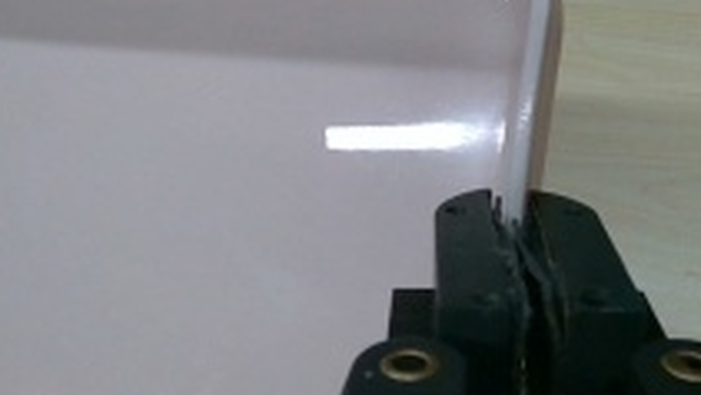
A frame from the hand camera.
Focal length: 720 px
Between pixel column 629, row 224 and pixel column 94, row 184, the one that comes first in depth is pixel column 94, row 184.
Comparing pixel column 400, row 24 with pixel column 629, row 58, the object at greater depth is pixel column 629, row 58.
In camera coordinates, pixel column 287, row 330 has a depth of 170 mm.
The segment joining pixel column 400, row 24 and pixel column 287, row 330 has a length of 74 mm.
Behind pixel column 240, row 340, at a greater camera distance, sits pixel column 21, row 343, by 32 mm.
From pixel column 629, row 58 to pixel column 629, row 224 it is 84 mm.
